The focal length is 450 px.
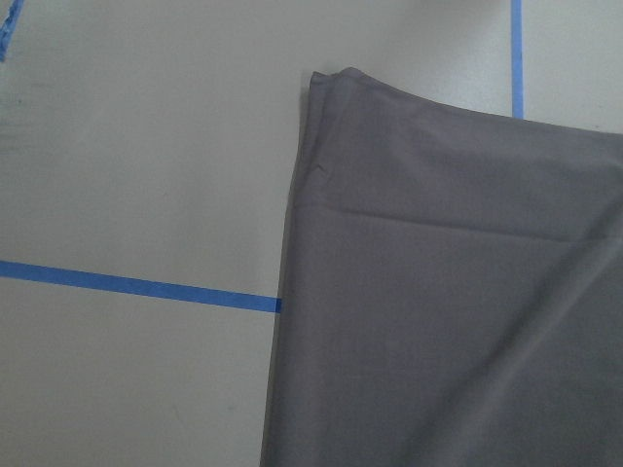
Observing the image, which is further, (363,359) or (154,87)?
(154,87)

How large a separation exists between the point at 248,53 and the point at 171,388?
0.818ft

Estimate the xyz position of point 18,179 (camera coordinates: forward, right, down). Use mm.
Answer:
(300, -196, -38)

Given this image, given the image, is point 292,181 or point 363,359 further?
point 292,181

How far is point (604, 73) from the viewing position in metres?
0.40

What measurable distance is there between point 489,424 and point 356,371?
3.82 inches

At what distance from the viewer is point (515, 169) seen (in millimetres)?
362

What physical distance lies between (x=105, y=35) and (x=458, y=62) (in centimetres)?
28.0

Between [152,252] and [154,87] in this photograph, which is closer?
[152,252]

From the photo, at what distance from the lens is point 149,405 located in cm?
27.8

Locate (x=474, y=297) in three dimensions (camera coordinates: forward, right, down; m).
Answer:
(0.327, 0.117, 0.044)

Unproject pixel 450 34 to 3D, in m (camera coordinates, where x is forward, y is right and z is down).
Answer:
(0.385, 0.118, -0.172)

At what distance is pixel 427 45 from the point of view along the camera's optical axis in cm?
37.9

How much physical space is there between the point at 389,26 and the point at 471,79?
0.08m

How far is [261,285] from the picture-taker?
306 mm

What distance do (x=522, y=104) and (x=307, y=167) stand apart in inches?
7.68

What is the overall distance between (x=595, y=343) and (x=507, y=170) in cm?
14.4

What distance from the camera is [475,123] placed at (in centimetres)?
36.8

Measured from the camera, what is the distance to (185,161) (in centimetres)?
32.1

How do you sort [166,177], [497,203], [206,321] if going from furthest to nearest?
1. [497,203]
2. [166,177]
3. [206,321]

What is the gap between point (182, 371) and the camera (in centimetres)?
28.5

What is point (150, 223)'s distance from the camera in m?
0.31

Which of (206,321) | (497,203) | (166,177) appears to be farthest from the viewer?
(497,203)
